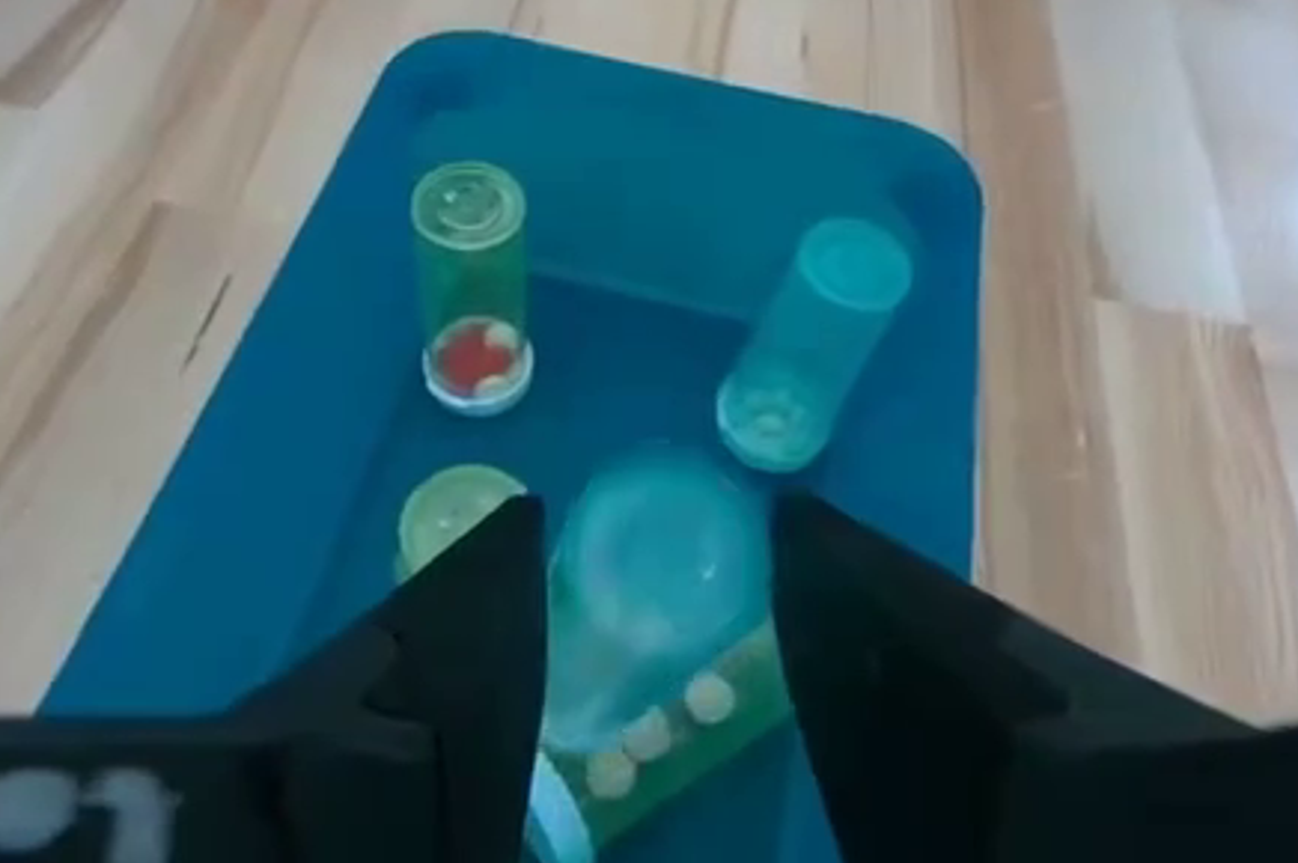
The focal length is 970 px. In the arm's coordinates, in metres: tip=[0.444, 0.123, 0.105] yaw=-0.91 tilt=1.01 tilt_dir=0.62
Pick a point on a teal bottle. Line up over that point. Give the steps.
Teal bottle: at (811, 346)
Where the gripper would land: (618, 743)
Error right in the image ≈ 0.039 m
Error up in the image ≈ 0.071 m
Image right, in the arm's axes = (cos(yaw), sin(yaw)) = (cos(-0.91), sin(-0.91)) = (0.614, -0.790)
Image up, in the arm's axes = (-sin(yaw), cos(yaw)) = (0.790, 0.614)
Move = error right × image right + error up × image up = 0.039 × (0.614, -0.790) + 0.071 × (0.790, 0.614) = (0.080, 0.013) m
New position = tip + move = (0.444, 0.123) + (0.080, 0.013) = (0.524, 0.136) m
Length of the move = √(0.080² + 0.013²) = 0.081 m
Lined up before moving (within 0.02 m)? 0.081 ≥ 0.02, so no
